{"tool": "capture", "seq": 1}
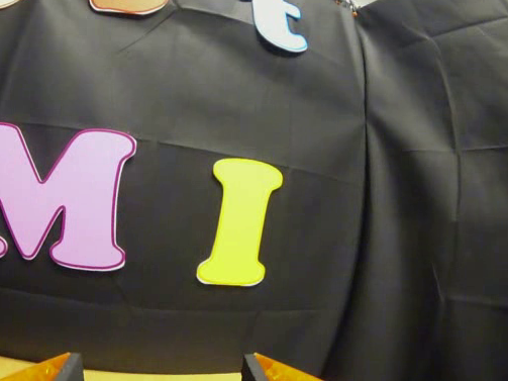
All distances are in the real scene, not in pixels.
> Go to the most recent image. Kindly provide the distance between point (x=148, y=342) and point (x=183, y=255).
30.8 centimeters
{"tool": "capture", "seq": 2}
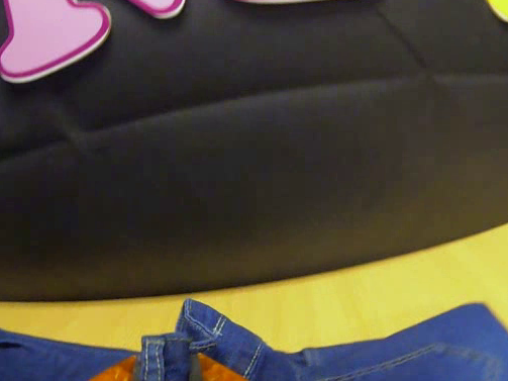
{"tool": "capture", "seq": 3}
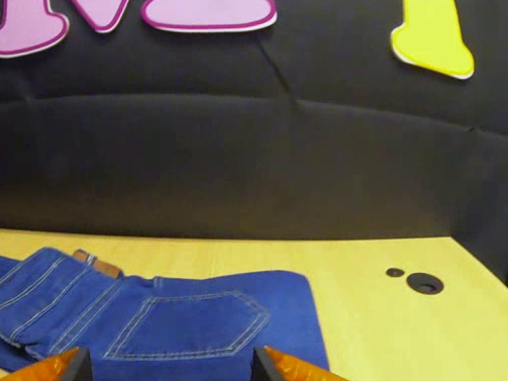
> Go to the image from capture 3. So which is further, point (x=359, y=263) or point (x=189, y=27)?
point (x=359, y=263)
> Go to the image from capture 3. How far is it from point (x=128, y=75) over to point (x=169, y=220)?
24.5 centimeters
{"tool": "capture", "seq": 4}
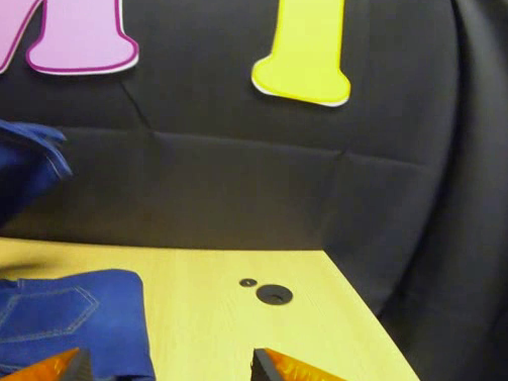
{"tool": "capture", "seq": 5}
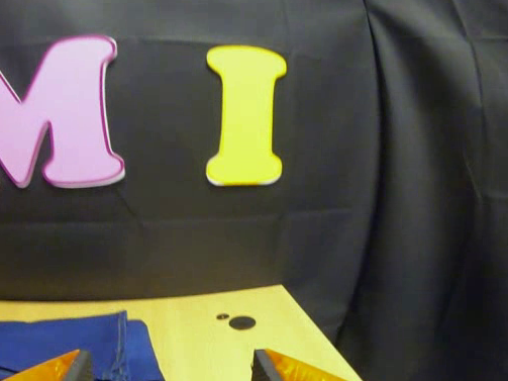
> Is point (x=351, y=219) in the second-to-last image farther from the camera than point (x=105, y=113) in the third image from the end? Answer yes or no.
yes
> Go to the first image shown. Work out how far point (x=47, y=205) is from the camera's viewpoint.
70.8 centimeters
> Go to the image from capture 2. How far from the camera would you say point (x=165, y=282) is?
36.1 centimeters
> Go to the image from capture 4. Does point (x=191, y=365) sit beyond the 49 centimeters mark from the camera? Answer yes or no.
no
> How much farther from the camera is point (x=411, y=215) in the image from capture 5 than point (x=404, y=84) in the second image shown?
47.9 centimeters
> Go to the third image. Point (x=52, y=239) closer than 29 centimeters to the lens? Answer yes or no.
no
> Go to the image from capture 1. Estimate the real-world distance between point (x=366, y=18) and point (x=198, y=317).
218.1 centimeters
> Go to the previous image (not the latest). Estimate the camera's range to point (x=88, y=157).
42.1 centimeters
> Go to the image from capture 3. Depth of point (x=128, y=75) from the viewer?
34.7 centimeters
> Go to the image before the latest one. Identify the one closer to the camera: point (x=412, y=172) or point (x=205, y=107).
point (x=205, y=107)
